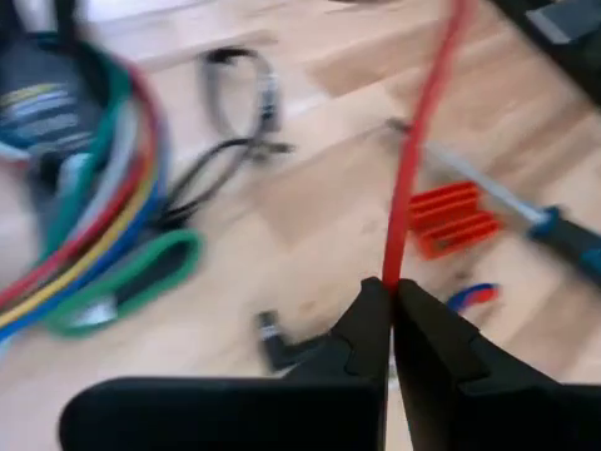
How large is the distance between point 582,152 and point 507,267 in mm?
178

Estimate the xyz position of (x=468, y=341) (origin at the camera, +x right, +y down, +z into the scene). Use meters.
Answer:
(0.029, 0.020, 0.066)

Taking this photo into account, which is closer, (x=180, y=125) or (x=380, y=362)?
(x=380, y=362)

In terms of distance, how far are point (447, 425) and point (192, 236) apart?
18.8 cm

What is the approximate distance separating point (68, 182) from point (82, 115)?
44 mm

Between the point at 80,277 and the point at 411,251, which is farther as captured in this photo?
the point at 411,251

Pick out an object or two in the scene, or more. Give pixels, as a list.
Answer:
- red cord [396,257]

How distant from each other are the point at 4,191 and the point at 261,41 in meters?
0.211

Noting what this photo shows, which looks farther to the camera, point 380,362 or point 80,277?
point 80,277

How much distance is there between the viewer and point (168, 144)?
0.276m

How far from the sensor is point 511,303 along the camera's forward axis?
274 millimetres

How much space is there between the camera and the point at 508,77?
0.395 metres

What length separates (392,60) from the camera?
1.198 feet

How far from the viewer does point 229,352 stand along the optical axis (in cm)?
22.4

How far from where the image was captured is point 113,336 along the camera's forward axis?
21.7 cm

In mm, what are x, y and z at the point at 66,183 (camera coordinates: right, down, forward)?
(-123, -22, 228)

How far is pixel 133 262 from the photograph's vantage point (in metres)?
0.218

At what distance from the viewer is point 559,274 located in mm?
295
